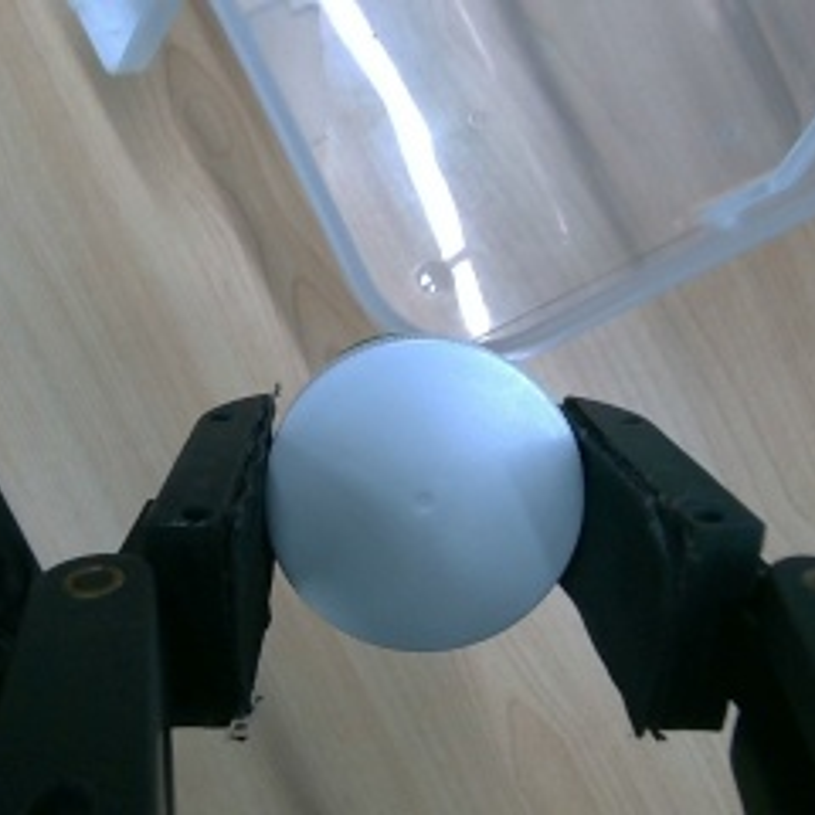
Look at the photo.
the white round cap at (x=426, y=470) width across (meters): 0.038
estimated depth of the white round cap at (x=426, y=470) (meters): 0.085
